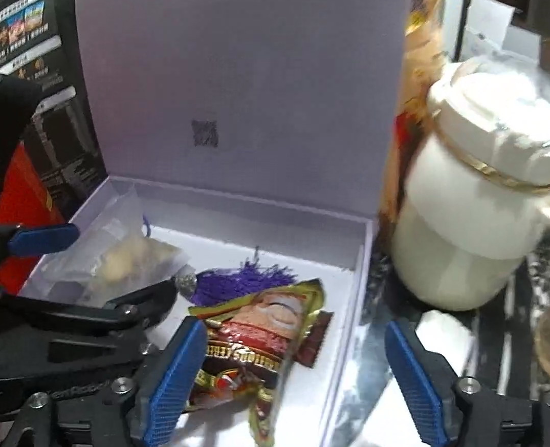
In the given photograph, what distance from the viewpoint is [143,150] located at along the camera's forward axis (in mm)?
217

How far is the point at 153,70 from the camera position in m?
0.173

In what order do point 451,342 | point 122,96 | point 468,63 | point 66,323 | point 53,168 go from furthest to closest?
point 53,168 → point 122,96 → point 451,342 → point 468,63 → point 66,323

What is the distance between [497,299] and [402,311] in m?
0.087

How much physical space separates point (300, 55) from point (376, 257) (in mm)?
161

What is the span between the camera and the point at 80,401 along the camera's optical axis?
0.065m

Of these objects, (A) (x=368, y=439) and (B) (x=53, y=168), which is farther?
(B) (x=53, y=168)

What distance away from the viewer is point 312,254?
228 millimetres

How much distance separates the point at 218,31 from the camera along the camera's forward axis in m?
0.146

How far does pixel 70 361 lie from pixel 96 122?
0.656 ft

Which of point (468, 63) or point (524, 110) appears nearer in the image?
point (524, 110)

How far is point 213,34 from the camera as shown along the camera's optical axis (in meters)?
0.147

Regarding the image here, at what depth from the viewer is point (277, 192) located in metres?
0.201

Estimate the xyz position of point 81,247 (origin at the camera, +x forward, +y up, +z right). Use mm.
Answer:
(178, -14, -127)

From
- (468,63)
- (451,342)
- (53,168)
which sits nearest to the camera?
(468,63)

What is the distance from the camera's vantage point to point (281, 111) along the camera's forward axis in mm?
166

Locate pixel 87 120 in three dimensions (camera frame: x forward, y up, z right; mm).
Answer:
(236, 93, -169)

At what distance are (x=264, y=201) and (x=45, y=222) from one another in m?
0.187

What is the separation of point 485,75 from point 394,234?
124 millimetres

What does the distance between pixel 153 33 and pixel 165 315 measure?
16.0cm

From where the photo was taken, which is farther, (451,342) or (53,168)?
(53,168)

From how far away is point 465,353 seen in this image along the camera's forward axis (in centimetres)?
16.2

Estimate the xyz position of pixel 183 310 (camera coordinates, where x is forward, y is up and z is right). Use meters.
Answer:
(0.215, -0.062, -0.066)
